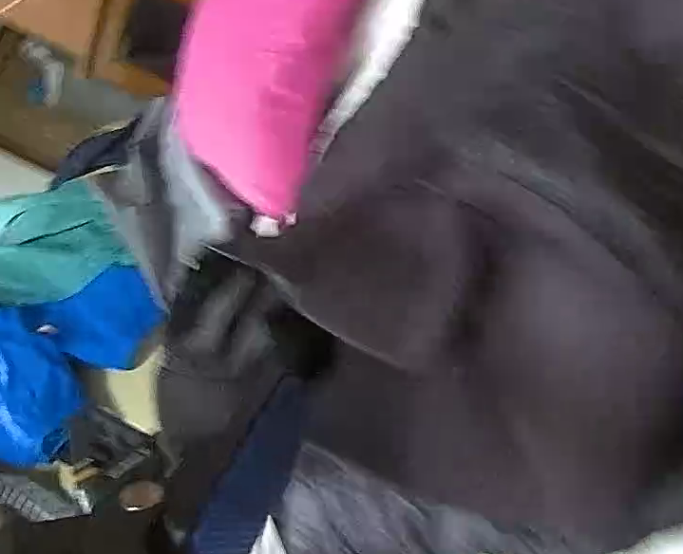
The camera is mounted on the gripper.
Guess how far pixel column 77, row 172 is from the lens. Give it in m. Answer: Approximately 1.107 m.
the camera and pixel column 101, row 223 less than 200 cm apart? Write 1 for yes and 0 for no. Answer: 1
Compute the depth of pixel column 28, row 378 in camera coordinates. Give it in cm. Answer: Around 81.2 cm.
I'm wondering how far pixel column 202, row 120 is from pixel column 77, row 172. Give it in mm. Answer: ~510 mm
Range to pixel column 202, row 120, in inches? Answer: It's 29.5 in away.
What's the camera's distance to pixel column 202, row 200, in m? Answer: About 0.840 m.
